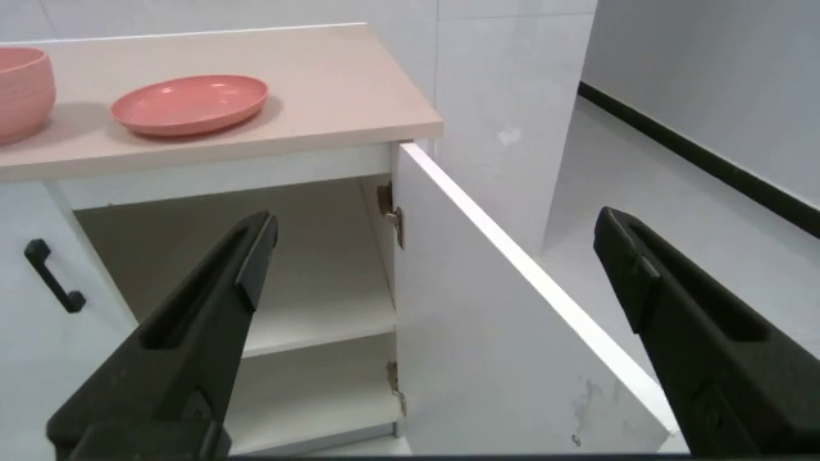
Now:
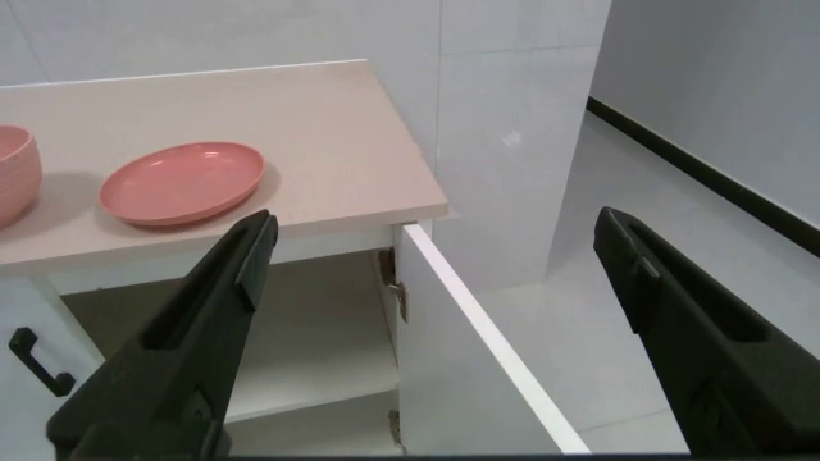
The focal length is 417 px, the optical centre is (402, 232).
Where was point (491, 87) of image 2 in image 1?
[487, 56]
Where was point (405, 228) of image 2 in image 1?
[402, 147]
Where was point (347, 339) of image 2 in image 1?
[346, 286]
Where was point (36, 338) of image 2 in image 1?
[49, 251]
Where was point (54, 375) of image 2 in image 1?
[67, 291]
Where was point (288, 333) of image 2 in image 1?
[288, 280]
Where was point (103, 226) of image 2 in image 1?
[114, 137]
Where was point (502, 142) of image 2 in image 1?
[499, 113]
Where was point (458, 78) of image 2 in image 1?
[455, 46]
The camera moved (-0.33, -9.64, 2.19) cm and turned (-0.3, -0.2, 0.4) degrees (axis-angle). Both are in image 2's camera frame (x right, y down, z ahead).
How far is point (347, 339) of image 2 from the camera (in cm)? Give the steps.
Match in image 1: (346, 286)
Lens distortion: small
Corrected for the turn = (346, 286) rotated by (0.3, 0.2, -0.4) degrees = (348, 284)
Parallax in y = 284 - 339 = -55 px
Pixels from centre = 284 - 232 = 52 px
Depth = (focal length * move down - pixels from centre * move ahead) / parallax = (417 * (-9.64) - 52 * 2.19) / (-55) = (-4019.88 - 113.88) / (-55) = -4133.76 / (-55) = 75.2 cm
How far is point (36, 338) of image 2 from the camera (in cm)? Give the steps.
Match in image 1: (49, 251)
Lens distortion: small
Corrected for the turn = (49, 251) rotated by (0.3, 0.2, -0.4) degrees = (52, 251)
Parallax in y = 251 - 338 = -87 px
Pixels from centre = 251 - 232 = 19 px
Depth = (focal length * move down - pixels from centre * move ahead) / parallax = (417 * (-9.64) - 19 * 2.19) / (-87) = (-4019.88 - 41.61) / (-87) = -4061.49 / (-87) = 46.7 cm
